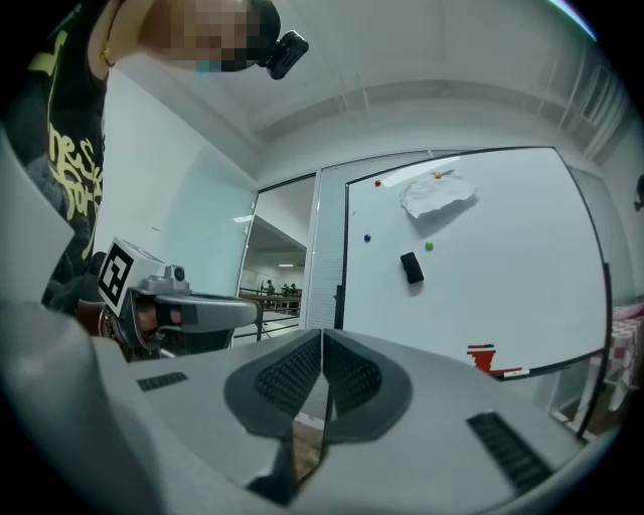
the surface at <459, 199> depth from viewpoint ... 474 mm
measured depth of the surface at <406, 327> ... 457 mm
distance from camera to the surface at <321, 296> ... 1102 mm
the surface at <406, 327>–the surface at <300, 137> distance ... 2794 mm
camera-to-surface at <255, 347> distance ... 74 mm
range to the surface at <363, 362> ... 64 mm
